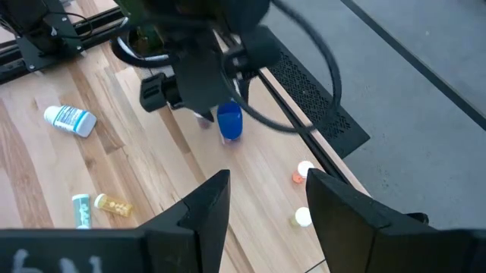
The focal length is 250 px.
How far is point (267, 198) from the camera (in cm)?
43.2
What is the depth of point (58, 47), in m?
0.564
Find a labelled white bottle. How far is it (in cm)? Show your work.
Location: (70, 118)
Opposite edges: (65, 130), (73, 107)
Apparent size = √((73 - 65)² + (130 - 107)²) = 24 px
Actual size ≈ 4.9 cm
Depth = focal length · actual size / apparent size = 250 · 4.9 / 24 = 51.0 cm
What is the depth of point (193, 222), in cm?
6.0
